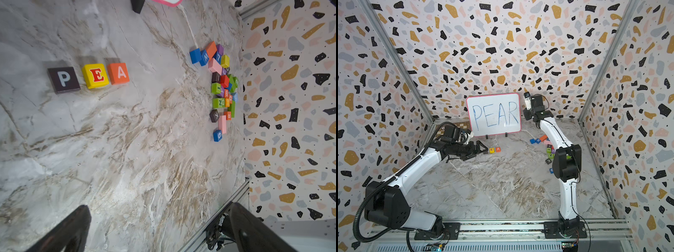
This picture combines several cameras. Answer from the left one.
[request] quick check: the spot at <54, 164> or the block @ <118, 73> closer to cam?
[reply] spot at <54, 164>
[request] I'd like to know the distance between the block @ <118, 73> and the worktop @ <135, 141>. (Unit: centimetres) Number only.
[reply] 12.1
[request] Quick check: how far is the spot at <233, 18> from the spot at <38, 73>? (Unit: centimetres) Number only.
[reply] 67.3
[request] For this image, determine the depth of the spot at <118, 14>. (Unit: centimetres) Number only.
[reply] 25.1
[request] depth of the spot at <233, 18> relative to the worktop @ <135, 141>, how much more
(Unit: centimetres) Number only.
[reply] 30.6
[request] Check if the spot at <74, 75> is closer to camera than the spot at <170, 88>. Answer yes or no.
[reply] Yes
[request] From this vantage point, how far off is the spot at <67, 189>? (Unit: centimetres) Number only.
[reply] 19.8
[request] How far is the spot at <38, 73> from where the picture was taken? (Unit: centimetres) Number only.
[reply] 17.6
